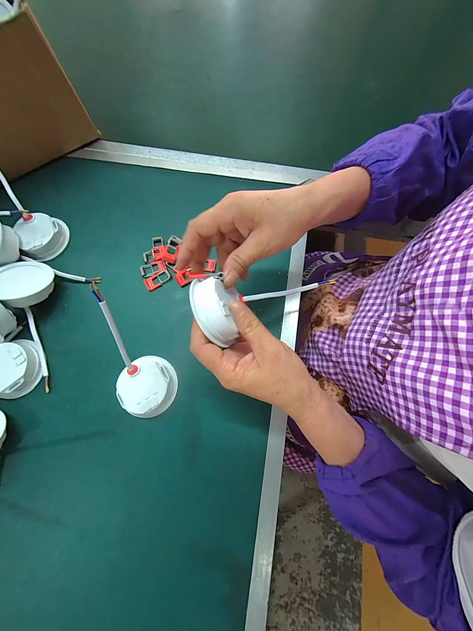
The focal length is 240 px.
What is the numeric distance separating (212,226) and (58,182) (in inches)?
13.70

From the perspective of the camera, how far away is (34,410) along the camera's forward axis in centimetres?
29.2

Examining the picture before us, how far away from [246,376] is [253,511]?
7.22 inches

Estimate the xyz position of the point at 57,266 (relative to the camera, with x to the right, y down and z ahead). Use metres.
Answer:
(-0.256, -0.070, 0.339)

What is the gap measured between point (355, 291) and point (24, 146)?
53.2 centimetres

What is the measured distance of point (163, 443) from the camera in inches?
11.28

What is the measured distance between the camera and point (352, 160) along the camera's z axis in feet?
0.790

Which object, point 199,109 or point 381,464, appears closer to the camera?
point 381,464

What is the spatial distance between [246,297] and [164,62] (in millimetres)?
559

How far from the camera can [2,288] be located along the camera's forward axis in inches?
11.36

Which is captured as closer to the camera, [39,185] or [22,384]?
[22,384]

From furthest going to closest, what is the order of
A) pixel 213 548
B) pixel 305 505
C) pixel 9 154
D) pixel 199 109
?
pixel 305 505
pixel 199 109
pixel 9 154
pixel 213 548

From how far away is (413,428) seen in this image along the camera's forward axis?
194mm

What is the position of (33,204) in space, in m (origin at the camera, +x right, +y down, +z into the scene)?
(-0.315, -0.172, 0.368)

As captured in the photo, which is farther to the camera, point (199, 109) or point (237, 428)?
point (199, 109)

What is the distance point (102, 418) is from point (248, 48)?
29.03 inches

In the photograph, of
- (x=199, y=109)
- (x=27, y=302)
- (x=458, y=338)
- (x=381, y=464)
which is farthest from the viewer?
(x=199, y=109)

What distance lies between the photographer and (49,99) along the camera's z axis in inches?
13.01

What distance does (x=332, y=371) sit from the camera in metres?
0.322

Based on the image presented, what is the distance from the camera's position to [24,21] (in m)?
0.266

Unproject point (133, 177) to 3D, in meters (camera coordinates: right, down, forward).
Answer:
(-0.170, -0.227, 0.387)

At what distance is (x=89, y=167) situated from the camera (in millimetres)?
393

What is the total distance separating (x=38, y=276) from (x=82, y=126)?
0.866 ft
